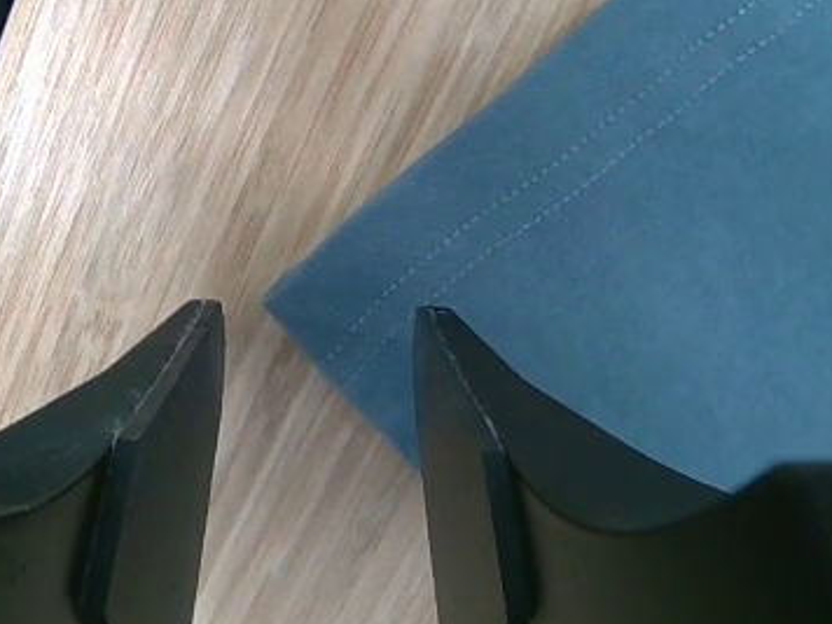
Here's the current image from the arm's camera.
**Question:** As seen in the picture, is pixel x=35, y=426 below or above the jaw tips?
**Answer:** Pixel x=35, y=426 appears below the jaw tips in the picture.

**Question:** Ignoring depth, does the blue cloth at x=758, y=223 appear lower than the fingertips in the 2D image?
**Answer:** No.

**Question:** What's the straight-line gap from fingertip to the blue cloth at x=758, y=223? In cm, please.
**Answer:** The gap is 8.0 cm.

